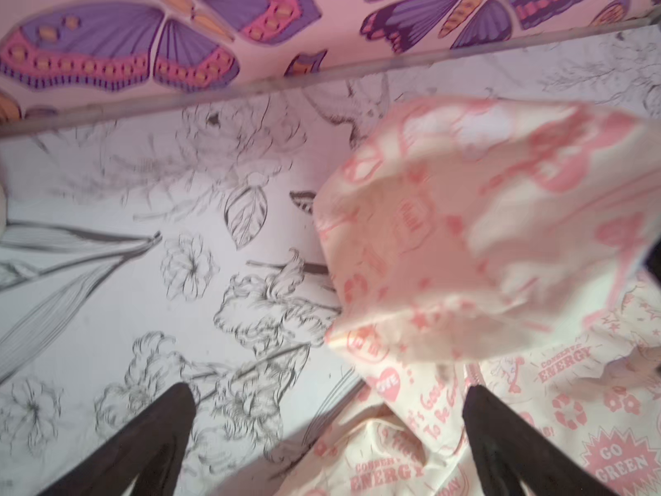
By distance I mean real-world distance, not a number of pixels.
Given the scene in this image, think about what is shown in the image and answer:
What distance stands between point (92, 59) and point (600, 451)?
63.5 cm

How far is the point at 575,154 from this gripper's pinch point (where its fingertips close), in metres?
0.139

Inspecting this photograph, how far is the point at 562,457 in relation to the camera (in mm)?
63

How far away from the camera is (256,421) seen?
0.895 ft

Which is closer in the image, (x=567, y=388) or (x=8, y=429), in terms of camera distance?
(x=8, y=429)

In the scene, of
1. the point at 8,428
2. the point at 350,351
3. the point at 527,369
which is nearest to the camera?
the point at 350,351

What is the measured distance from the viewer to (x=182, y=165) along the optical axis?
0.979 ft

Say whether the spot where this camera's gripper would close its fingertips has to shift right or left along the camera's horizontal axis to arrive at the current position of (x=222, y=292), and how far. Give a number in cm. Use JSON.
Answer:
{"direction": "left", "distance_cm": 11.1}

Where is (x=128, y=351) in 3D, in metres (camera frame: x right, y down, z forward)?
(-0.192, 0.092, 0.266)

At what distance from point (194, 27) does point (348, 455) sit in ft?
1.319

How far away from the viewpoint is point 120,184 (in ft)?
0.941

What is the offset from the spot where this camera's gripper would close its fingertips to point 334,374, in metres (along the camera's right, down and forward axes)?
(0.004, 0.073, 0.193)

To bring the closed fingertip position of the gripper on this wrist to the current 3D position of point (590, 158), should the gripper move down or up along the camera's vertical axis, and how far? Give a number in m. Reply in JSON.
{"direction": "up", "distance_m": 0.084}

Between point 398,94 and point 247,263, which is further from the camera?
point 398,94

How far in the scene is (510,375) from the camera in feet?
1.011

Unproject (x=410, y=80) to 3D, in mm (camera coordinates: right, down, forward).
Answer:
(103, -202, 354)

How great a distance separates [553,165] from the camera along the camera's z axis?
0.124 meters

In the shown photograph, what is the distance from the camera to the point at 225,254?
0.956 feet

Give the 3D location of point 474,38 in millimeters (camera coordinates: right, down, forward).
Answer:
(204, -277, 387)

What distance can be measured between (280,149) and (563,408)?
416 millimetres

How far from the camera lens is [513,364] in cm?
31.1

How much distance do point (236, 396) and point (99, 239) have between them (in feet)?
0.652

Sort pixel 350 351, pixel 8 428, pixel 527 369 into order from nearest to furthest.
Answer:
pixel 350 351
pixel 8 428
pixel 527 369

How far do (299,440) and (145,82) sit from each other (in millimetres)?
386

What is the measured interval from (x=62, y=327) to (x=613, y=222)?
0.404 m

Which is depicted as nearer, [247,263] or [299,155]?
[247,263]

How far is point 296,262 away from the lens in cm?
30.0
